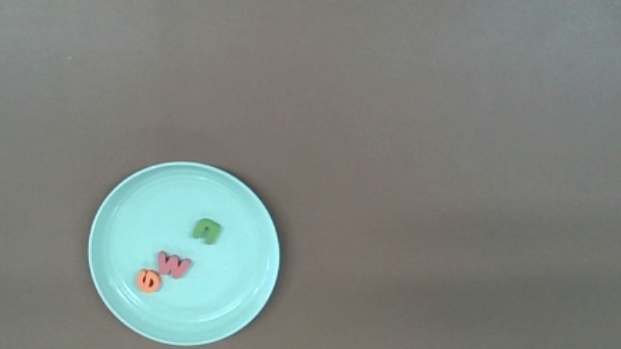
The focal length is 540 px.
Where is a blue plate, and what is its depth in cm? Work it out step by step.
Position in the image: (147, 216)
Endpoints: (89, 254), (278, 254)
Size in the image = 278 - 89 = 189 px
Actual size ≈ 19.7 cm
Depth = focal length × actual size / size in the image = 540 × 19.7 / 189 = 56.3 cm
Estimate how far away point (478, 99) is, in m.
0.542
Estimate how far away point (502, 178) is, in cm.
55.5
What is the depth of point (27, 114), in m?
0.563
